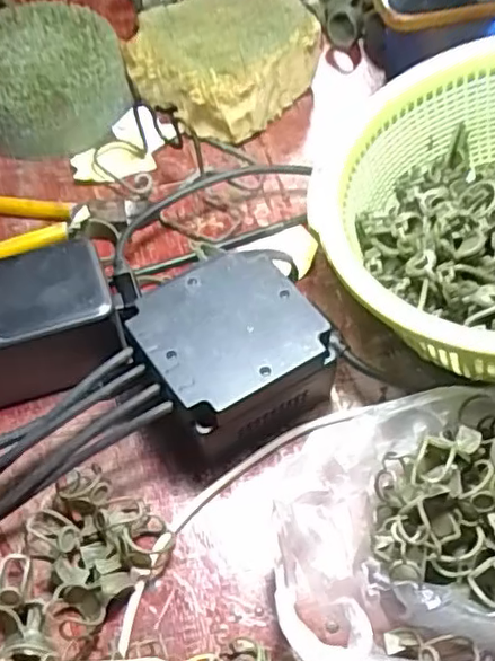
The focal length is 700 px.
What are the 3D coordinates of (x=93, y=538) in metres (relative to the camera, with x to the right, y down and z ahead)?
(-0.069, 0.092, 0.300)

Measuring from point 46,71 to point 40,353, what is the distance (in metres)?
0.20

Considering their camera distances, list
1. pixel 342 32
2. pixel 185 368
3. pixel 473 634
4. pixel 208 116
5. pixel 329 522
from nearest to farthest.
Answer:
1. pixel 473 634
2. pixel 329 522
3. pixel 185 368
4. pixel 208 116
5. pixel 342 32

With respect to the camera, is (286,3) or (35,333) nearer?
(35,333)

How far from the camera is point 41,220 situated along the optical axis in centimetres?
42.9

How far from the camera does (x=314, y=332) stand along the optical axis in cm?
31.7

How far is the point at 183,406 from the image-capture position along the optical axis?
29.9 cm

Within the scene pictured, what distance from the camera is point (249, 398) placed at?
300 mm

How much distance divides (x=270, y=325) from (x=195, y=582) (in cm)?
12.0

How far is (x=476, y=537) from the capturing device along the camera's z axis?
0.27m

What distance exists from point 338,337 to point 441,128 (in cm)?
14.6

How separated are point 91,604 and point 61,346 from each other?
120 millimetres

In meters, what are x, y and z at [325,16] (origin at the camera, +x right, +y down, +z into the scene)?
(0.057, -0.224, 0.537)

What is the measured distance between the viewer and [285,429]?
338mm

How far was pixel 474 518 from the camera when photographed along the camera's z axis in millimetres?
270

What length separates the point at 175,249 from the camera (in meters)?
0.42

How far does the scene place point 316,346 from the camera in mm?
313

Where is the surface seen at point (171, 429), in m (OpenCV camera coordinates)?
(-0.037, 0.049, 0.337)

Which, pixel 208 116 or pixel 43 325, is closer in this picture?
pixel 43 325

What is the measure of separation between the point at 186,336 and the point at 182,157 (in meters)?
0.18

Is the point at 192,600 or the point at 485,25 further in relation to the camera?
the point at 485,25

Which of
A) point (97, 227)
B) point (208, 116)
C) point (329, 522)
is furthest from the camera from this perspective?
point (208, 116)

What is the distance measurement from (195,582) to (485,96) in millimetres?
301
